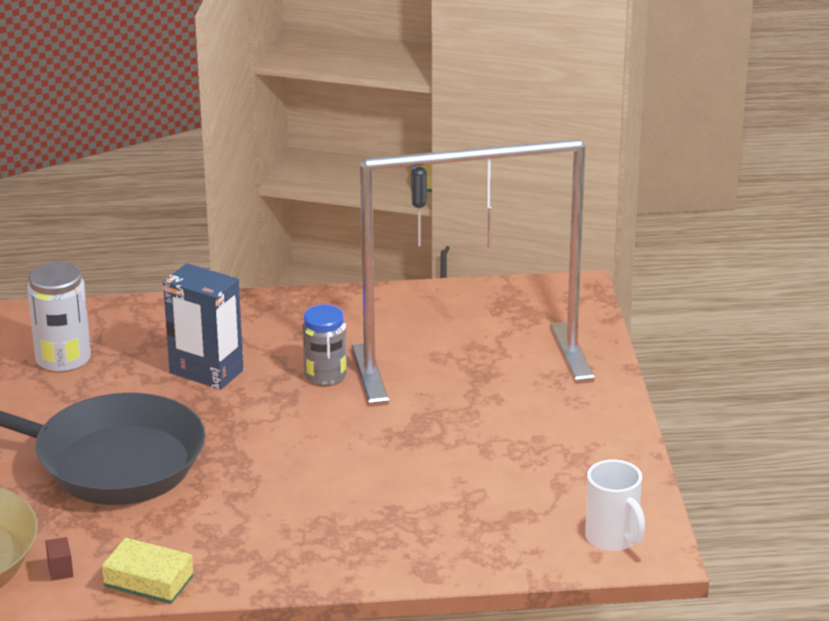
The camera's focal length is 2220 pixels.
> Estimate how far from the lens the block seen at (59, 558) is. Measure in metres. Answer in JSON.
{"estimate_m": 2.93}
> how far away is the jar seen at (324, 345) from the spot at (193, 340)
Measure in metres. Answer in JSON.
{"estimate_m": 0.20}
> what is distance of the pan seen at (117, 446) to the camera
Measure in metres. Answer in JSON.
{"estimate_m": 3.20}
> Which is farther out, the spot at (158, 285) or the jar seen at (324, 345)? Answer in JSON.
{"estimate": "spot at (158, 285)"}
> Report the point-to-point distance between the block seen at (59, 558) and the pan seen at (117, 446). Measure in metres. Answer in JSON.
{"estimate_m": 0.31}
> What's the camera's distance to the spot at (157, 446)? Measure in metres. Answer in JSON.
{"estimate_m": 3.20}
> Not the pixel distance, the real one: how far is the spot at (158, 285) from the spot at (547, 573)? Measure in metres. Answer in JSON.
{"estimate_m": 2.41}
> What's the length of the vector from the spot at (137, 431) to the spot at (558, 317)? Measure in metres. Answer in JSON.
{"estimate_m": 0.71}
